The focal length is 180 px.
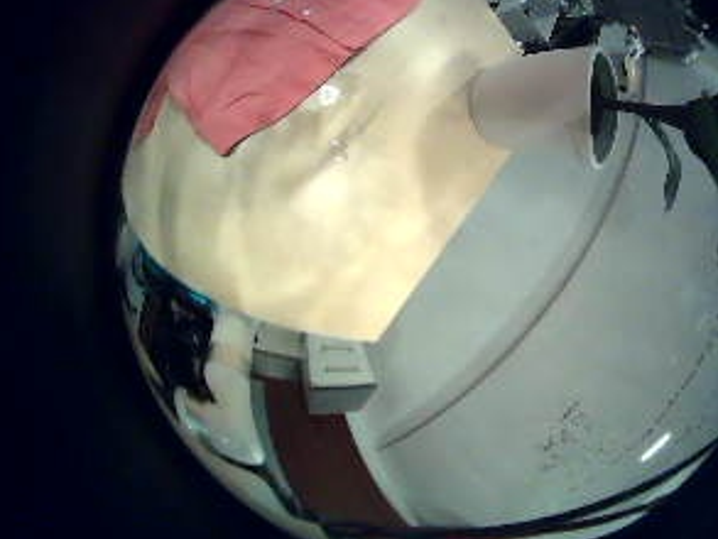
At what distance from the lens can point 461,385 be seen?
2.202 ft

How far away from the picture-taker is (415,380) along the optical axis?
91.4 cm

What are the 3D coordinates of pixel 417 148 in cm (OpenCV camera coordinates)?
(7.7, -19.0, 24.1)

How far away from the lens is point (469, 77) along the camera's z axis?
0.531ft

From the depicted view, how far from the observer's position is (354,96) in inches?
7.70

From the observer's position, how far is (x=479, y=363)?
2.029ft

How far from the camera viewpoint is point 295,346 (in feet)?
5.418

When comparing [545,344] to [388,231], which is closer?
[388,231]

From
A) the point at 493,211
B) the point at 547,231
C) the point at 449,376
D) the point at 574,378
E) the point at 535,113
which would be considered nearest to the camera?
the point at 535,113

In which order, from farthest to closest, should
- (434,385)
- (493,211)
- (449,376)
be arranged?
(434,385) → (449,376) → (493,211)

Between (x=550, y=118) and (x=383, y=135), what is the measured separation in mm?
229

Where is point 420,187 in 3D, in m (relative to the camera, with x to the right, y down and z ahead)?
(0.096, -0.139, 0.281)

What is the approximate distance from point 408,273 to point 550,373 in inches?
24.08

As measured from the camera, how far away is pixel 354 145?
0.778 feet

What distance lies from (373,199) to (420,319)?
0.825 meters

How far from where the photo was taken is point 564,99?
0.158ft

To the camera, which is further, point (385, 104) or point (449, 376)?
point (449, 376)

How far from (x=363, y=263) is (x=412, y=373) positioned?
0.859 metres

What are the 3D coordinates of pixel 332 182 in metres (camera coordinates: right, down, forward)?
(-0.047, -0.123, 0.266)

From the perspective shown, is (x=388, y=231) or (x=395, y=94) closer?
(x=395, y=94)

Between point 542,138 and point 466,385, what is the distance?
90.5 cm

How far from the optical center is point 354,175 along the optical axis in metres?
0.262

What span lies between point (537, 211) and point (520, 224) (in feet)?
0.302
